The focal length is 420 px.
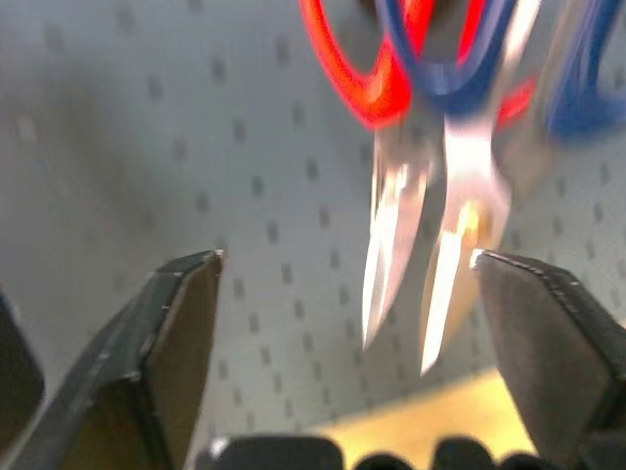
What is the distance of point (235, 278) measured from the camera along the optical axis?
216 mm

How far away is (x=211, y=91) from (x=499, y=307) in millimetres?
138

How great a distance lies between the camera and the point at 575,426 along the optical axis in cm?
7.0

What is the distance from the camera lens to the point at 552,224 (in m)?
0.222

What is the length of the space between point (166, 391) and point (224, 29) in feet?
0.475

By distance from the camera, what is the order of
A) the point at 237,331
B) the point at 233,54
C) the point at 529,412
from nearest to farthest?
the point at 529,412 < the point at 233,54 < the point at 237,331

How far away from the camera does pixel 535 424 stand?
0.081 metres

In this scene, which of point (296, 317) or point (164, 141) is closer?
point (164, 141)

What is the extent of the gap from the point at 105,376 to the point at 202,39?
144mm

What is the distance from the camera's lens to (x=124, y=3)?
0.515 ft

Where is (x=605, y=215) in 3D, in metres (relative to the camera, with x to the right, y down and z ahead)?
(0.161, -0.011, 0.229)

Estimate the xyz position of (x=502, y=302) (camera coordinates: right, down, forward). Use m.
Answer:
(0.043, 0.015, 0.095)

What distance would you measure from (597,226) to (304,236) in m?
0.165

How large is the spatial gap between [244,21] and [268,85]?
2.6cm

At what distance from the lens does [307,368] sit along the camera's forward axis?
0.251 m

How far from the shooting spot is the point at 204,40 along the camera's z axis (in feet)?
0.544

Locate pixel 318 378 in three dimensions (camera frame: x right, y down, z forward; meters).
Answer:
(0.003, 0.087, 0.256)

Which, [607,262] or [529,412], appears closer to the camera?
[529,412]

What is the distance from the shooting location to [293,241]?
20.9 centimetres

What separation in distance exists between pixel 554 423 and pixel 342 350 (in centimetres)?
17.7

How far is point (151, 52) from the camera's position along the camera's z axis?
165 mm

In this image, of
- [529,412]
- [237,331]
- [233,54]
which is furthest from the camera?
[237,331]
